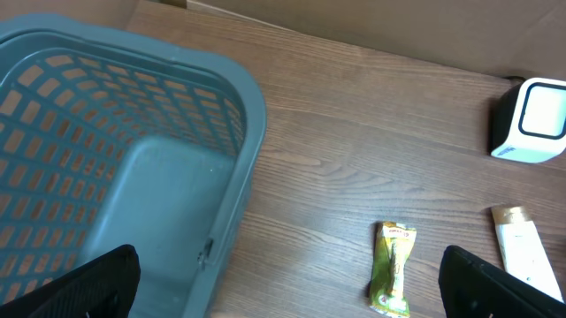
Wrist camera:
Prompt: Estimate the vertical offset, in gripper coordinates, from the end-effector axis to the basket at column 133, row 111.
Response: You'd move 2.0 inches down.

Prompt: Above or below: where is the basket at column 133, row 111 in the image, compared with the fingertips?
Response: In the image, the basket at column 133, row 111 is above the fingertips.

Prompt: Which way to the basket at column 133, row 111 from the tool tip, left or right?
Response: Pretty sure it's left.

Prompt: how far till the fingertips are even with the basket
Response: I'd say 13.4 inches.

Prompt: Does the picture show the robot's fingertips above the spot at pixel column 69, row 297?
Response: Yes.

